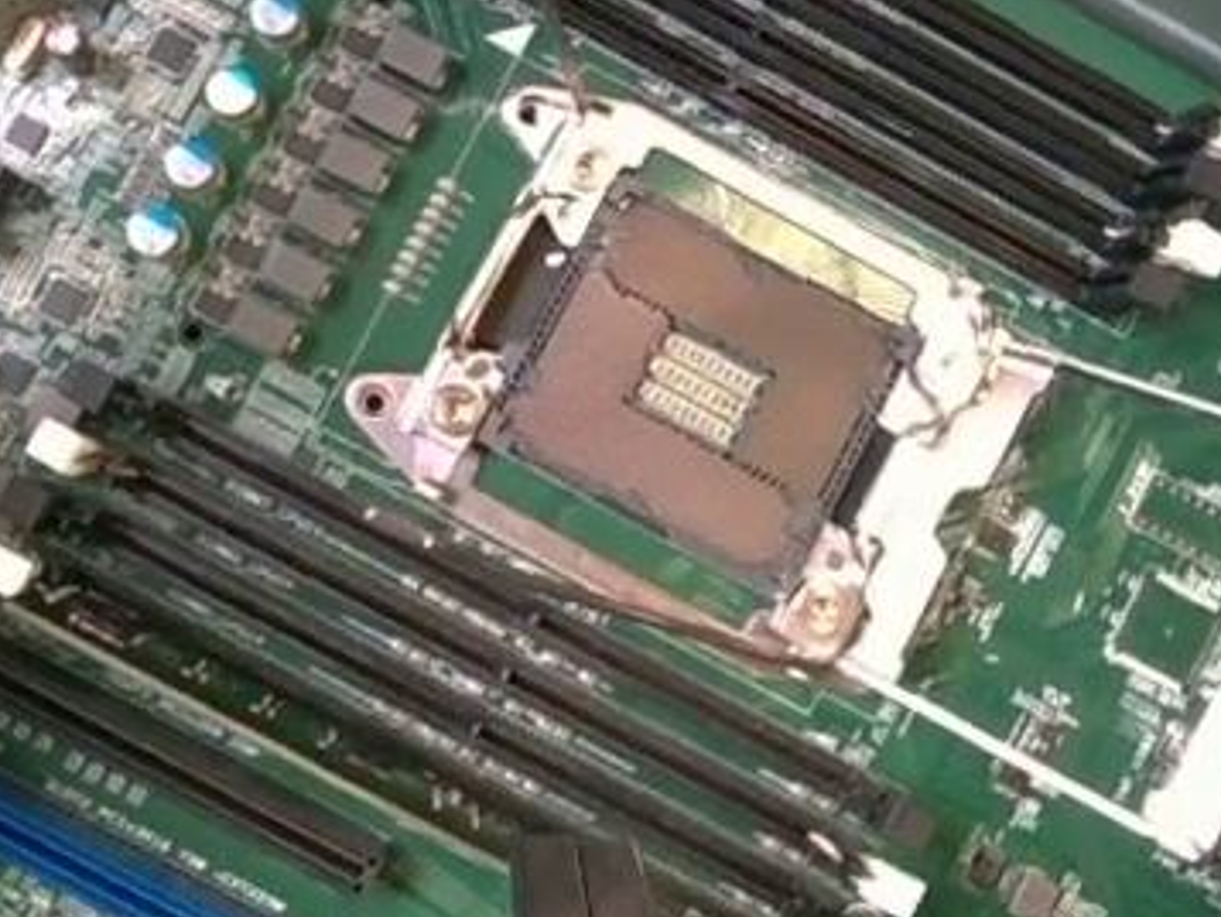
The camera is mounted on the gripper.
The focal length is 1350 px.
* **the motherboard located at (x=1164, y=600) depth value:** 233 millimeters
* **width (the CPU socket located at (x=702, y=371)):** 87 millimeters
